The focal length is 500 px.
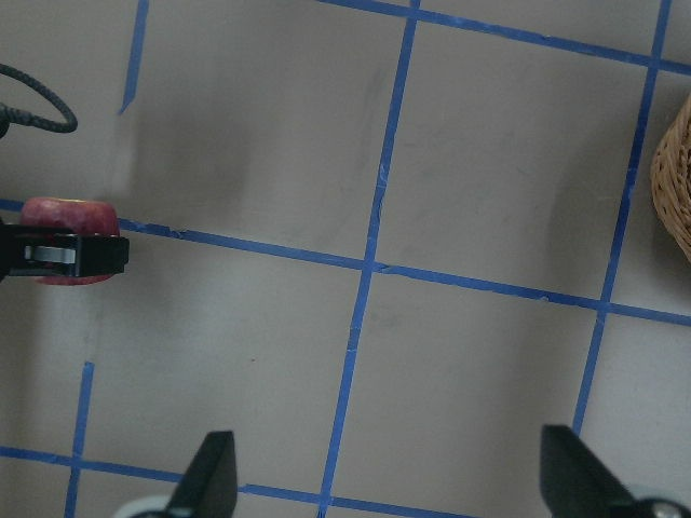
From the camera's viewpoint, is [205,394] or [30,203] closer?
[30,203]

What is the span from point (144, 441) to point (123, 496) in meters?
0.060

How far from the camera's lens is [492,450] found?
50.2cm

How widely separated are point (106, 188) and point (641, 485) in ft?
1.988

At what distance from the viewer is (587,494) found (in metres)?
0.116

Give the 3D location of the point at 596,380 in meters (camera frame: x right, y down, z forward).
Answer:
(0.248, 0.121, 0.500)

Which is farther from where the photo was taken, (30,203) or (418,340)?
(418,340)

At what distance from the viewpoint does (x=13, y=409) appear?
481 millimetres

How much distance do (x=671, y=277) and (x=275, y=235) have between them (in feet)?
1.277

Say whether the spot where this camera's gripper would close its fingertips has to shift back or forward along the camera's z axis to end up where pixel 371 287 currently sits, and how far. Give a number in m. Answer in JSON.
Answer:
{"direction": "forward", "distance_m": 0.323}

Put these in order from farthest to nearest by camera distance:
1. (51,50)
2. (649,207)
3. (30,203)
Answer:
(649,207) > (51,50) > (30,203)

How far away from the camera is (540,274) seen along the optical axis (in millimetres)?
488

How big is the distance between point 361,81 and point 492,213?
17.6cm

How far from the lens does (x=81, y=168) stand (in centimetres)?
46.4

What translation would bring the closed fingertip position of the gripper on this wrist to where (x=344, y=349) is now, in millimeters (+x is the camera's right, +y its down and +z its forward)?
(-14, 30, 327)

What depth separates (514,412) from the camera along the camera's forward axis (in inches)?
19.66

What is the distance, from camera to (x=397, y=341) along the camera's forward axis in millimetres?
489

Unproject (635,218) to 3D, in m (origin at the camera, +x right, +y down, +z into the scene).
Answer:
(0.279, -0.039, 0.487)

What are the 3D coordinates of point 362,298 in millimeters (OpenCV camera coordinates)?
(14, 38, 484)

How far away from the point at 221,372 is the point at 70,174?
23.3 cm

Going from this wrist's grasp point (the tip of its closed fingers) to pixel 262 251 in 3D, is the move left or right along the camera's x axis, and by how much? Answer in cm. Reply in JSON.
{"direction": "left", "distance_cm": 9.2}

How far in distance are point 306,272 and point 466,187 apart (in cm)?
17.3

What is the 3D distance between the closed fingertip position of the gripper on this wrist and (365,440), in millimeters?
358

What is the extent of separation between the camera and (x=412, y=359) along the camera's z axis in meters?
0.491

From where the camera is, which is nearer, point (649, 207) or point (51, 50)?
point (51, 50)

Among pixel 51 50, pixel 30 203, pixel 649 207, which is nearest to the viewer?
pixel 30 203

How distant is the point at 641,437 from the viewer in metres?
0.507
